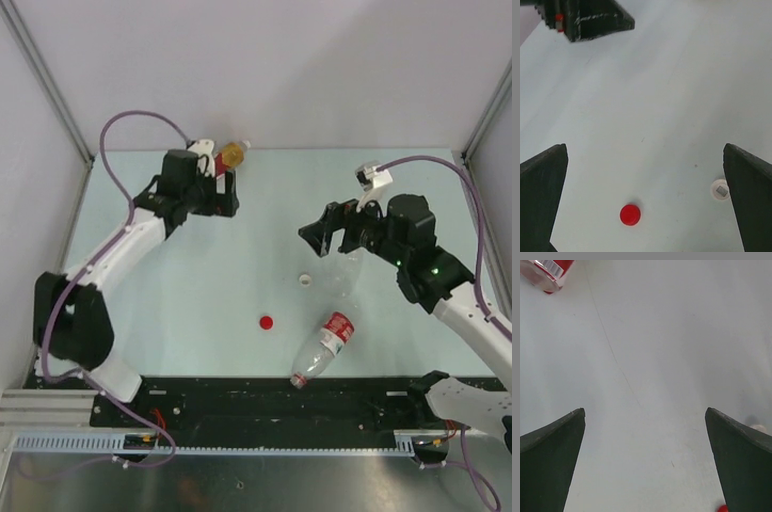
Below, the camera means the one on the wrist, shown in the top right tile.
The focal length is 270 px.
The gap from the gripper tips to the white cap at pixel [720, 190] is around 28.3 centimeters.
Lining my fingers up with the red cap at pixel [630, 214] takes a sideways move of 2.5 centimeters left.
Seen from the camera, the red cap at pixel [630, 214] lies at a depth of 42.3 centimeters.
